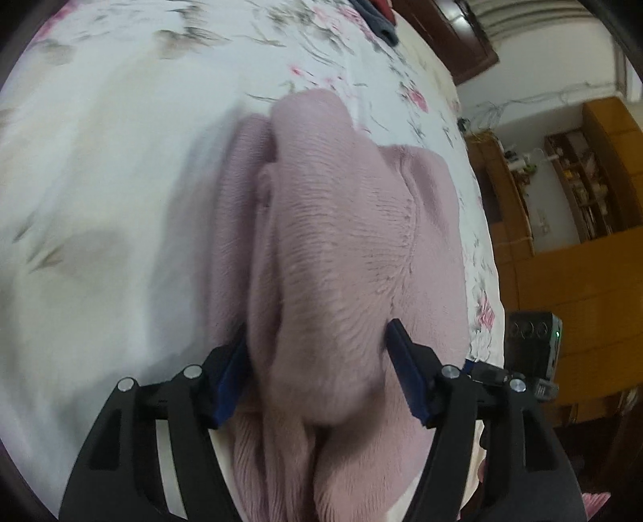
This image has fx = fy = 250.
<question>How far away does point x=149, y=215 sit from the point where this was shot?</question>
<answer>7.6 centimetres</answer>
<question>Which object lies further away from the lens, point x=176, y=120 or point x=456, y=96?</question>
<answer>point x=456, y=96</answer>
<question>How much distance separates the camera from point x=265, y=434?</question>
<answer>8.7 centimetres</answer>
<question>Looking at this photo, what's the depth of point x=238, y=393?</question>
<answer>8.0 centimetres</answer>
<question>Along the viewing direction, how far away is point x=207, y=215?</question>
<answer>9.6 centimetres</answer>
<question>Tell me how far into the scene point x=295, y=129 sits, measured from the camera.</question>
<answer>9.5 centimetres</answer>
